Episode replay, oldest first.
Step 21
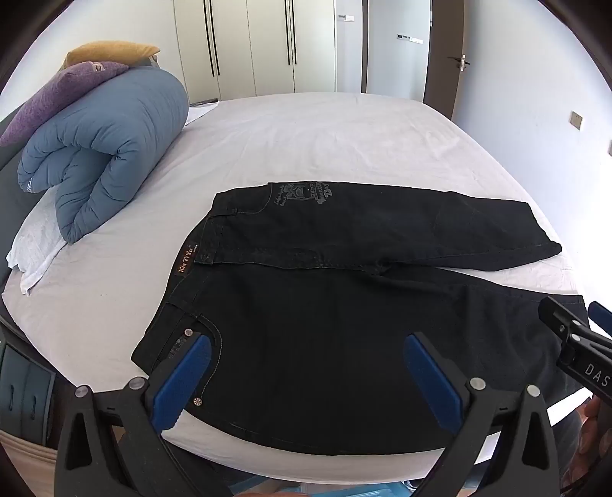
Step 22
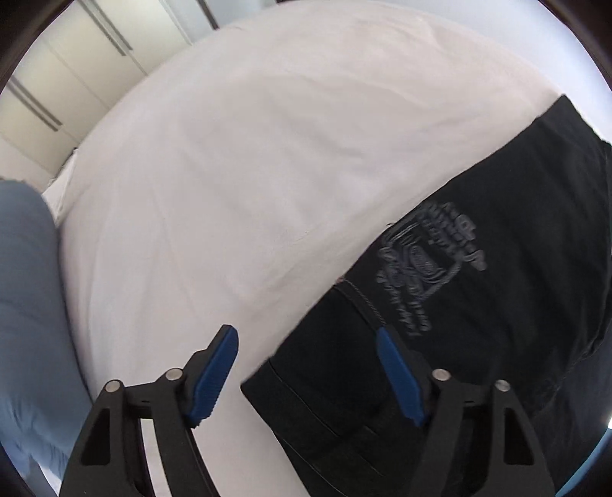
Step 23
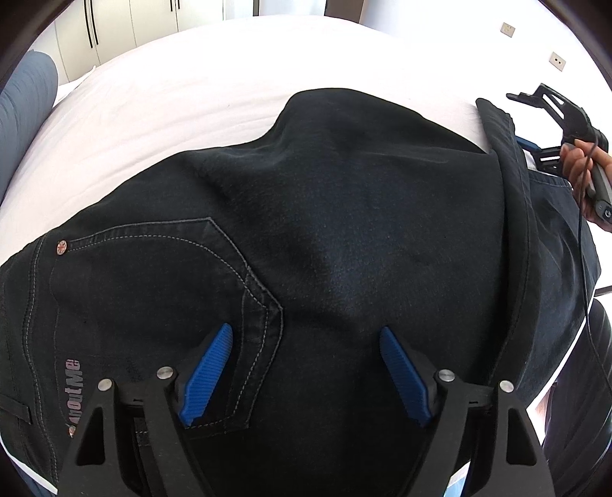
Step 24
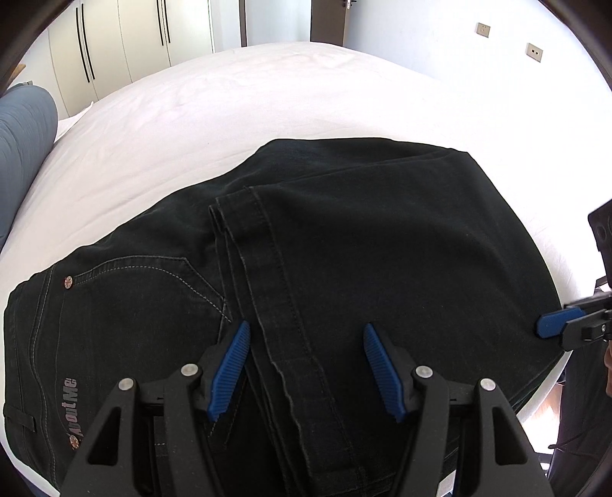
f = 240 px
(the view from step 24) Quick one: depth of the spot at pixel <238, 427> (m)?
That's 0.099 m.

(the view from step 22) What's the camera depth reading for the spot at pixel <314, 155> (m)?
Estimated at 0.217 m.

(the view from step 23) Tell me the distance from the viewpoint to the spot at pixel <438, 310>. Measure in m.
The spot at pixel <438, 310> sits about 0.118 m away.

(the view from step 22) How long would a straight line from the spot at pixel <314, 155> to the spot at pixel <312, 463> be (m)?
Around 0.267 m, point to point.

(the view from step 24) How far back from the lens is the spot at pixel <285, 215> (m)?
The spot at pixel <285, 215> sits about 0.137 m away.

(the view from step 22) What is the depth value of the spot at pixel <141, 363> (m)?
0.193 m from the camera.

